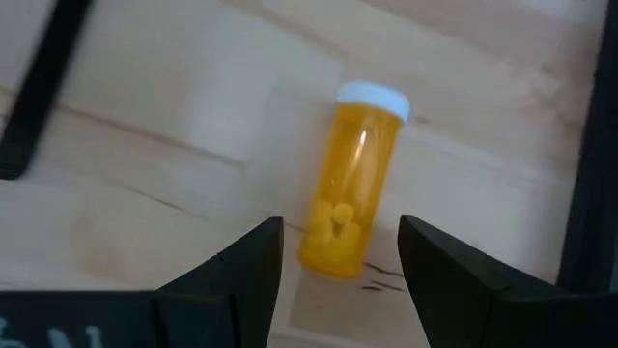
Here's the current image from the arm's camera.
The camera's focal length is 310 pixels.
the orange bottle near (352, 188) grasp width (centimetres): 2.2
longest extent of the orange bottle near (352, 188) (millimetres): 68
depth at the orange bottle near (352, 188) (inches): 4.3
